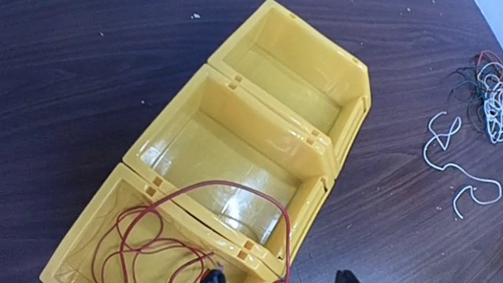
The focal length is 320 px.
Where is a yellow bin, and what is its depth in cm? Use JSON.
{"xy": [297, 71], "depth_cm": 41.5}
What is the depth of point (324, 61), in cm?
37.8
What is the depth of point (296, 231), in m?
0.30
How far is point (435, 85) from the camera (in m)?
0.51
